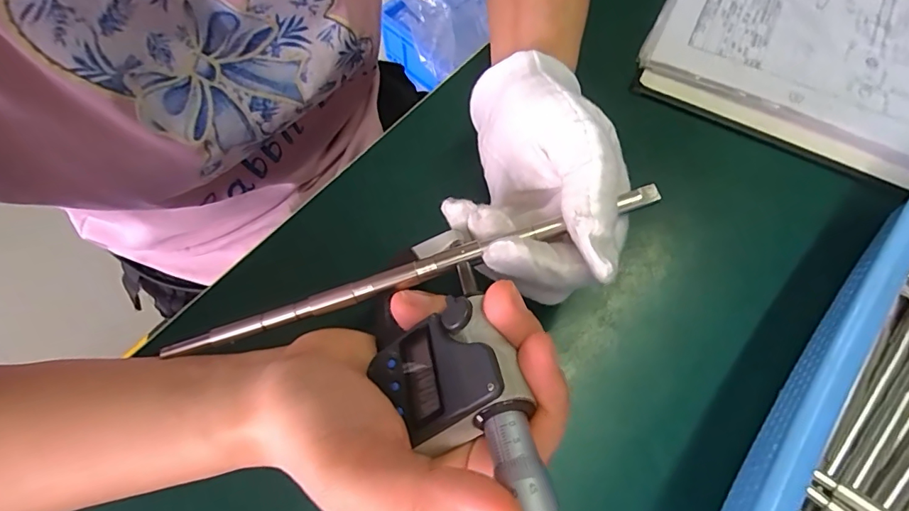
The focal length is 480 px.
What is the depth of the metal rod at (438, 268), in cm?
19.9
